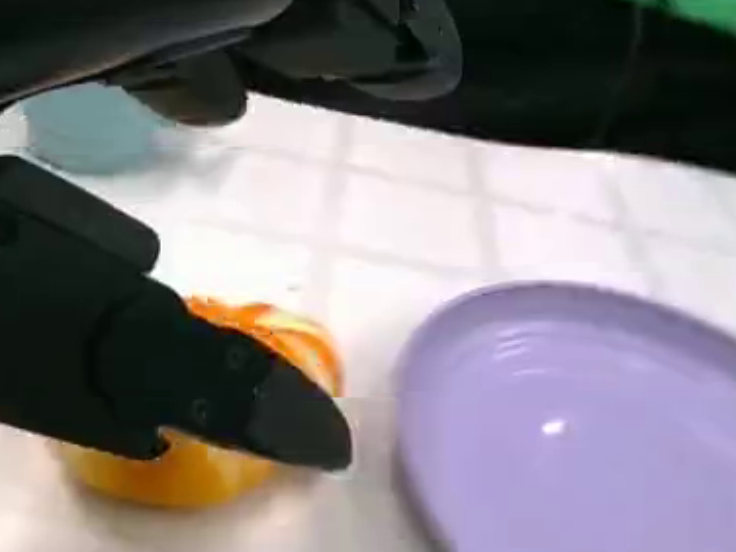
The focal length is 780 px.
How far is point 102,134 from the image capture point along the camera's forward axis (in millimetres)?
392

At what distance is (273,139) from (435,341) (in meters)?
0.219

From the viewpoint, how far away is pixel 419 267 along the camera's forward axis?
40.0 cm

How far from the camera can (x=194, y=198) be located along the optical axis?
1.337 feet

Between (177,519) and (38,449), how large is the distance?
54 mm

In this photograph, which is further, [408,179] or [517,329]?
[408,179]

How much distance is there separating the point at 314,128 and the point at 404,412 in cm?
28.0

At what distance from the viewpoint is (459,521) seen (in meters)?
0.268

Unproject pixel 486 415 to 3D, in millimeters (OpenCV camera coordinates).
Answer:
(46, 54, 311)

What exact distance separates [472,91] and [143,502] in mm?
594

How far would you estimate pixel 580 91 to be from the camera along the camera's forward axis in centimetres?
75.5

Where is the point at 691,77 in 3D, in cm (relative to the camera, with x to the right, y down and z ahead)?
(31.1, -19.3, 75.0)

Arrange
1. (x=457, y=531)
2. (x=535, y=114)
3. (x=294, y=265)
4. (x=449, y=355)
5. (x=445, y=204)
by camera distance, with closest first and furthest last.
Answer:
(x=457, y=531), (x=449, y=355), (x=294, y=265), (x=445, y=204), (x=535, y=114)

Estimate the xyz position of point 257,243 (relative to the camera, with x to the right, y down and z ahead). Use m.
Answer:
(-0.056, -0.016, 0.385)

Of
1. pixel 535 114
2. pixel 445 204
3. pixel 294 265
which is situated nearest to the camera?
pixel 294 265

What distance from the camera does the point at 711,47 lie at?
0.737 metres

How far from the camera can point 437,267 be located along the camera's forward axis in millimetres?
404

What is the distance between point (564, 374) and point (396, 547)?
0.120 m

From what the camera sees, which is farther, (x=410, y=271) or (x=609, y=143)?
(x=609, y=143)

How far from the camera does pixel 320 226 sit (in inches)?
16.23

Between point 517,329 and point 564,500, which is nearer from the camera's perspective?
point 564,500

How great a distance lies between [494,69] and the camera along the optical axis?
74.3cm
